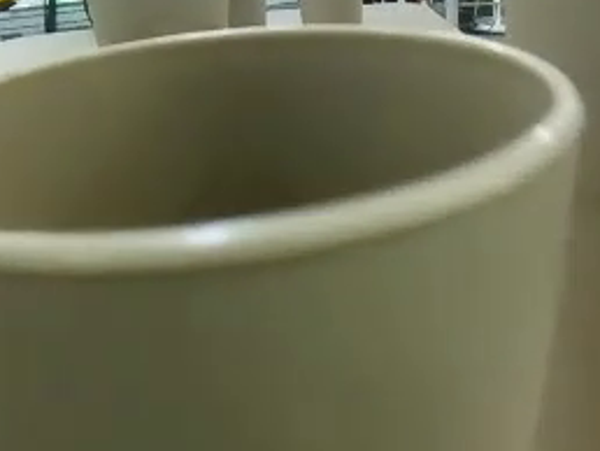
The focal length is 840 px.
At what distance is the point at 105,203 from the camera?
0.372 ft

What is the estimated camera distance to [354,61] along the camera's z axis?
0.364 feet

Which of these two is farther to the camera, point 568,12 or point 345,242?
point 568,12

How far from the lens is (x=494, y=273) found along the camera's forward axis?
63mm

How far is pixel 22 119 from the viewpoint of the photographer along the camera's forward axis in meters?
0.102

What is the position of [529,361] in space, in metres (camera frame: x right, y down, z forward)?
(0.021, 0.012, 0.074)

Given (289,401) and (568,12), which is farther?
(568,12)

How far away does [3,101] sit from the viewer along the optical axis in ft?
0.323

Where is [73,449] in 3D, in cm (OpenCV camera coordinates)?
(-1.7, 1.8, 6.2)

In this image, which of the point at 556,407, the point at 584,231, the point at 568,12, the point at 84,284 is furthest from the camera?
the point at 556,407

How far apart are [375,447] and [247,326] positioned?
0.017 meters

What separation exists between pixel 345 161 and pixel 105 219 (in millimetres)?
34

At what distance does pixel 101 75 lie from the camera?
109 mm

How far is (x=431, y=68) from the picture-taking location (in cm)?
10.4

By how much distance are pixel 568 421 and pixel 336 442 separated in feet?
0.649

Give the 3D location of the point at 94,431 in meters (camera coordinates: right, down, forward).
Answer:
(-0.015, 0.016, 0.061)

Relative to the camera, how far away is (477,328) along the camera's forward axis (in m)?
0.065

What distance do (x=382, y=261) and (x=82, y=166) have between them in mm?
65

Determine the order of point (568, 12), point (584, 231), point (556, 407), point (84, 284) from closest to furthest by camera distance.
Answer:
point (84, 284) → point (568, 12) → point (584, 231) → point (556, 407)

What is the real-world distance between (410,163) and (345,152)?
1.0 cm

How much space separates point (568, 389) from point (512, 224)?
0.626 ft

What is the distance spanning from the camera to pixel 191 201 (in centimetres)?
12.0
